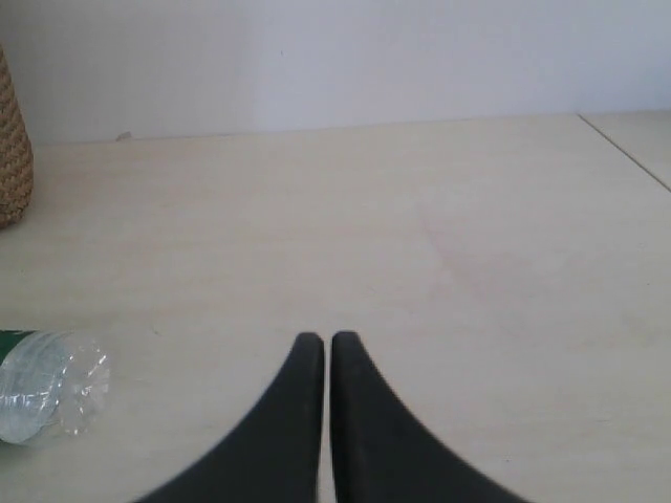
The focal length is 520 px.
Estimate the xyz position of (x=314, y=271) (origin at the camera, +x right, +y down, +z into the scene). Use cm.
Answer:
(-1.6, 3.6, 42.5)

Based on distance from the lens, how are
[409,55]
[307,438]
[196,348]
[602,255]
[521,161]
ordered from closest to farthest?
1. [307,438]
2. [196,348]
3. [602,255]
4. [521,161]
5. [409,55]

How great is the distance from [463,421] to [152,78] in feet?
1.706

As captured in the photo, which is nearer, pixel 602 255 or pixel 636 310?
pixel 636 310

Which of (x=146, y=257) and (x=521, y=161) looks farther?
(x=521, y=161)

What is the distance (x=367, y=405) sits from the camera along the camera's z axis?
0.084m

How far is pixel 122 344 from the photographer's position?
0.366 metres

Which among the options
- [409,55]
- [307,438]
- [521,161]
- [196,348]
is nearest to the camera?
[307,438]

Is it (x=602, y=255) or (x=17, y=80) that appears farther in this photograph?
(x=17, y=80)

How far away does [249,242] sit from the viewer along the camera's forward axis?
46.3cm

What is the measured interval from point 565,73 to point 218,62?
42.3cm

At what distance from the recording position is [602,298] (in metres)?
0.384

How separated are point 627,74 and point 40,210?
693 mm

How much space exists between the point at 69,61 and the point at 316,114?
0.959 feet

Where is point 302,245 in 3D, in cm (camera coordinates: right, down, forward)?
(-2.7, 1.6, 45.7)

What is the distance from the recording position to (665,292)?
386 millimetres

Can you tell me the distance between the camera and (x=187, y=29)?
1.935 ft

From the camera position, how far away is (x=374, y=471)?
0.065 m

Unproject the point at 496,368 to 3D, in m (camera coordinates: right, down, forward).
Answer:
(0.104, 0.090, 0.333)

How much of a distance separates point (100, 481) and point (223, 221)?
258 mm

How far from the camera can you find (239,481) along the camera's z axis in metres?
0.062

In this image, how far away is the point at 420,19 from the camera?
23.45 inches
